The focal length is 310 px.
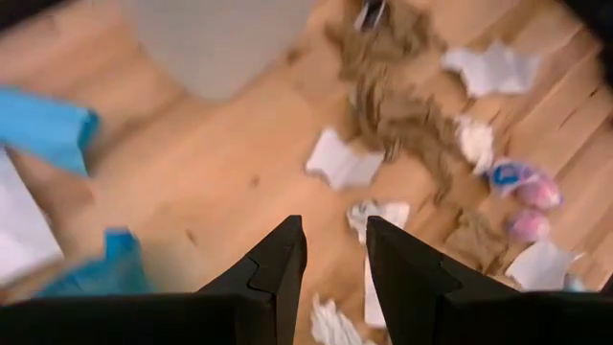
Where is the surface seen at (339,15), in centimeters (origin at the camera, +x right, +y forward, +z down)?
(4.3, 43.9, -22.7)

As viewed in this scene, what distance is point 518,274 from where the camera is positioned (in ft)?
1.301

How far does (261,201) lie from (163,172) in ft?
0.385

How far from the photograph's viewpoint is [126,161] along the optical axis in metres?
0.353

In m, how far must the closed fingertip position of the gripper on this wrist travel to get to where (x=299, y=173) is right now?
0.274

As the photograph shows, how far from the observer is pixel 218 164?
369 millimetres

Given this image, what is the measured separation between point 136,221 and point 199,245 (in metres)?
0.074

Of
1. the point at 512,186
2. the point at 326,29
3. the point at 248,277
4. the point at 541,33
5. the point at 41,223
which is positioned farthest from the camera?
the point at 541,33

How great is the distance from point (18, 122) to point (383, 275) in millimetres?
401

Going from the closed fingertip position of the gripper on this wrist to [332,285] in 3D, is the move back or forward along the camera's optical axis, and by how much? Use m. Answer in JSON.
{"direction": "forward", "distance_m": 0.251}

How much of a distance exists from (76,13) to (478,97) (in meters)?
0.546

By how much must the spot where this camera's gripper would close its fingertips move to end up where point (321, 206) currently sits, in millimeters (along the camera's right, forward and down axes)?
(5, 268, 18)

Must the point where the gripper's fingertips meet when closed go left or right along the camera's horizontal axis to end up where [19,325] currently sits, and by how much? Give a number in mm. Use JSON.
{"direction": "left", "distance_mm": 43}

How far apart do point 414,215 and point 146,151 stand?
0.334 meters

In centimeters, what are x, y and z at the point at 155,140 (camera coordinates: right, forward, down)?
(-18.0, 36.3, -4.2)

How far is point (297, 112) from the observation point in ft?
1.306

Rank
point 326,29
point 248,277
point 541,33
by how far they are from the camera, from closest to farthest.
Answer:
point 248,277, point 326,29, point 541,33

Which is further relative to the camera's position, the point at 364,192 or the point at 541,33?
the point at 541,33

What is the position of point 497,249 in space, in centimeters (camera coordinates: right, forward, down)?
(23.7, 38.8, 9.3)

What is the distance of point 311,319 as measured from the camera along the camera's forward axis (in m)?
0.348

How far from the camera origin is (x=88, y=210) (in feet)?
1.101

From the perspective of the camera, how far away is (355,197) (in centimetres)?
38.7

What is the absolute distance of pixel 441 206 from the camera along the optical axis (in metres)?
0.402

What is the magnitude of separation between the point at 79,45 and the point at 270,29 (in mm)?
233

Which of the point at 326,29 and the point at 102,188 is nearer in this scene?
the point at 102,188

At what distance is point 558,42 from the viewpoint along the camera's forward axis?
1.633ft

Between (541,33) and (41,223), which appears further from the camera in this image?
(541,33)
